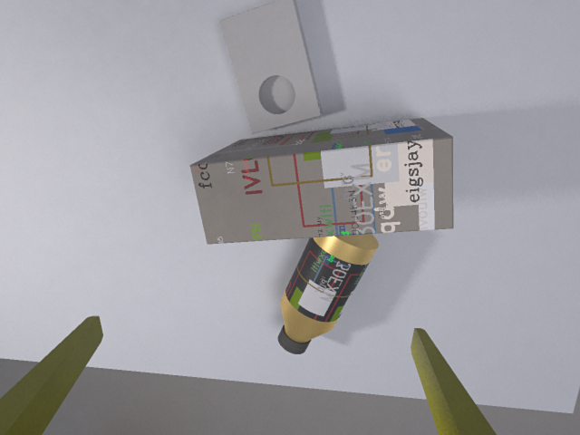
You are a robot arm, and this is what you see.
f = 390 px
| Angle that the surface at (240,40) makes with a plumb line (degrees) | 90 |
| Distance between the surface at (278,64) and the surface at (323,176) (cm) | 12.3 |
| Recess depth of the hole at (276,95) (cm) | 1.0 |
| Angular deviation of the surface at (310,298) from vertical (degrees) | 75 |
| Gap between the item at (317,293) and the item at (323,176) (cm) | 1.6 |
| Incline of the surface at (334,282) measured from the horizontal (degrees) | 11 |
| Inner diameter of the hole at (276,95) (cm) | 3.0 |
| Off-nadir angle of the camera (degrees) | 22 |
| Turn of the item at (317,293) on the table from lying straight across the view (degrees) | 68 |
